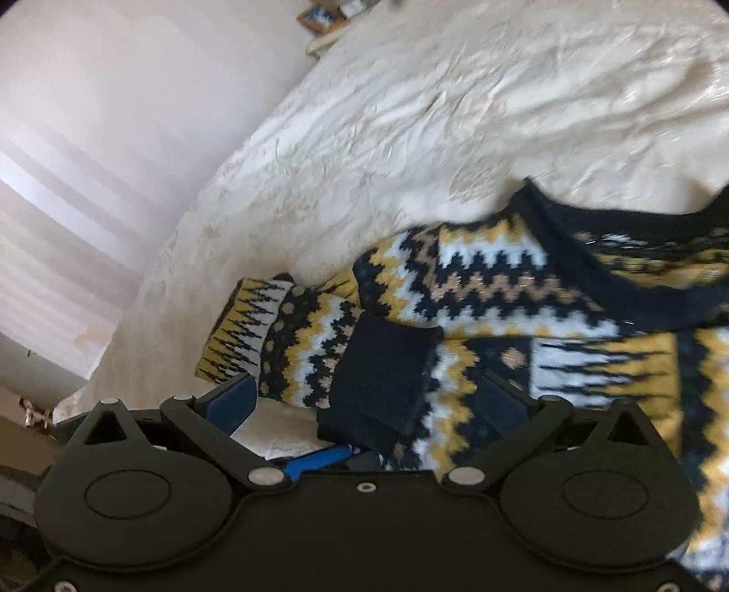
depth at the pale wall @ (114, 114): 32.9 inches
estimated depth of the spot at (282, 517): 1.8 inches
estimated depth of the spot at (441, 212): 10.1 inches
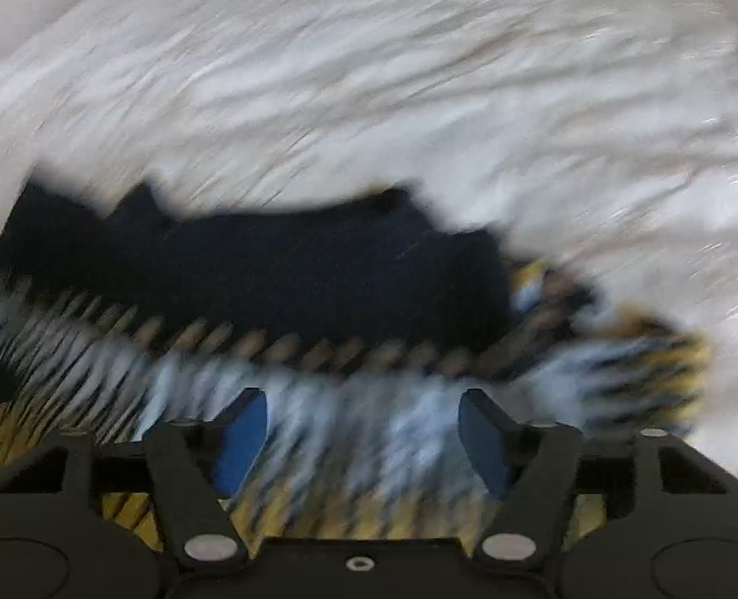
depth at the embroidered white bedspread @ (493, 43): 14.3 inches
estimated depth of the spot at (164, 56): 18.0 inches
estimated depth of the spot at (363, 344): 8.0 inches
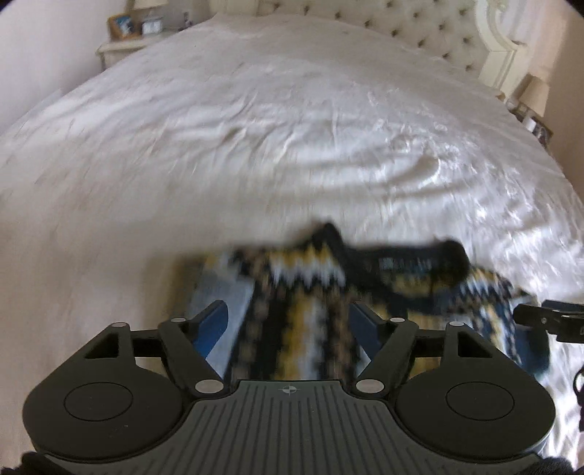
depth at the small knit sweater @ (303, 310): 8.5 inches
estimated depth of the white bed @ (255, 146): 13.7 inches
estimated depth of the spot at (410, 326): 3.6 inches
